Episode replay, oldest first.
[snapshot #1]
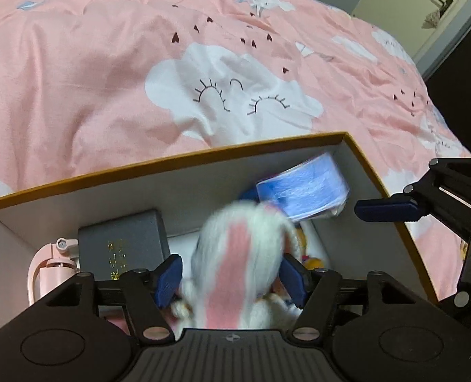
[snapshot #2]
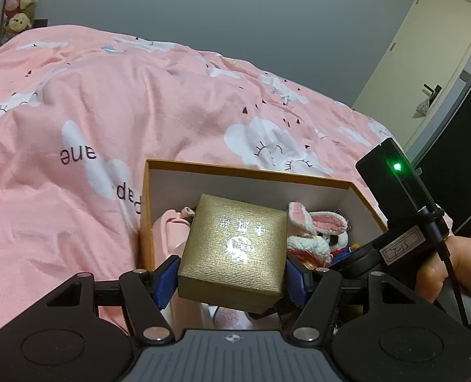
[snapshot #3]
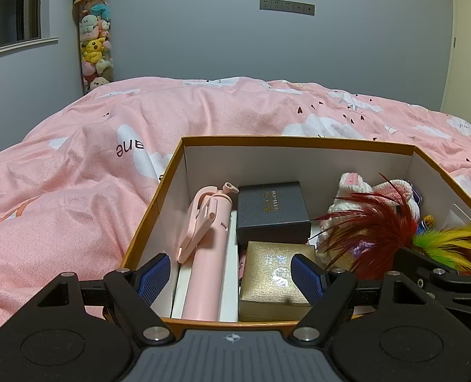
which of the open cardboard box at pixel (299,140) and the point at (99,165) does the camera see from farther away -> the point at (99,165)
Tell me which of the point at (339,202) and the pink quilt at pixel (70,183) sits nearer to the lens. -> the point at (339,202)
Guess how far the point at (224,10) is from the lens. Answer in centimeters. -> 158.9 centimeters
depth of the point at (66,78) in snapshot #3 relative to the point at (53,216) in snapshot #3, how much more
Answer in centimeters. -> 128.4 centimeters
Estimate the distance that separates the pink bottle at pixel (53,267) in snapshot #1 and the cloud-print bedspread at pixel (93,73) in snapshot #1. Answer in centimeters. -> 20.5 centimeters
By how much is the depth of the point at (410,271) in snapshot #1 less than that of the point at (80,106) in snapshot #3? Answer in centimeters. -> 47.3 centimeters
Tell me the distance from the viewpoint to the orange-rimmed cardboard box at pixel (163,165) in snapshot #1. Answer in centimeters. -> 15.7 centimeters
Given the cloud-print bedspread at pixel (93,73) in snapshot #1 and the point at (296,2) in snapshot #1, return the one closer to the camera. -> the cloud-print bedspread at pixel (93,73) in snapshot #1
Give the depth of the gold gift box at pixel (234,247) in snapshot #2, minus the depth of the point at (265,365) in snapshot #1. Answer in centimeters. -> 8.1 centimeters
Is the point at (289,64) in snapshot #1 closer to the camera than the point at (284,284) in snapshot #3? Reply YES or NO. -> NO
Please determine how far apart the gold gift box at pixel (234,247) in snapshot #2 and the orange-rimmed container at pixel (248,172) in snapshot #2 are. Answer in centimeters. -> 17.3 centimeters
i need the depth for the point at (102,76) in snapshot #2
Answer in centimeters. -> 34.0 centimeters
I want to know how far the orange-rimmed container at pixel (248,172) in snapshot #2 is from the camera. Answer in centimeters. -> 29.2 centimeters
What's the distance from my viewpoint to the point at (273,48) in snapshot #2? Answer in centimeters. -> 188.7 centimeters
